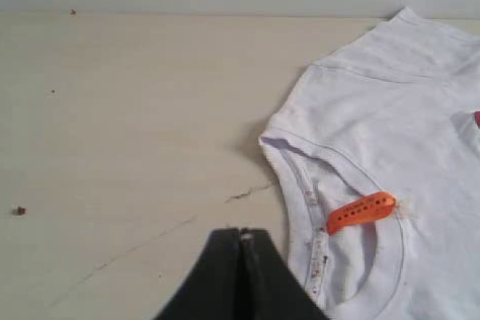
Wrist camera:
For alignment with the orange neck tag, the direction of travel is right.
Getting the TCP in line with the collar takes 9.9 centimetres to the right and 12.6 centimetres down.
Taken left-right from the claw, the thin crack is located 0.8 centimetres to the right.
